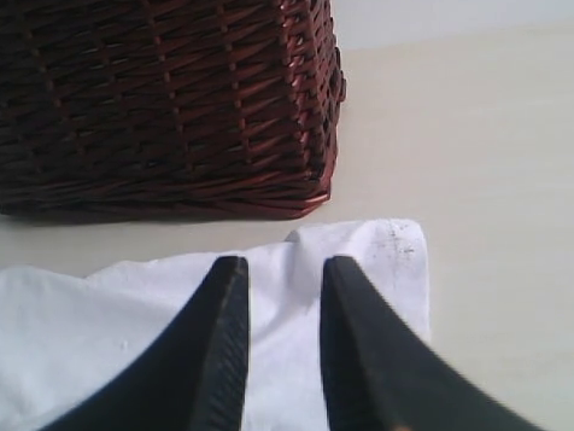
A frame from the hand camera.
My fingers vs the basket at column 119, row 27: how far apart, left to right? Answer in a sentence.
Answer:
Measured sideways from the fingers, the position of the basket is 9.9 centimetres to the left.
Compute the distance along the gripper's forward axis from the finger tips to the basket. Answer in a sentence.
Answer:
The along-axis distance from the fingertips to the basket works out to 27.0 centimetres.
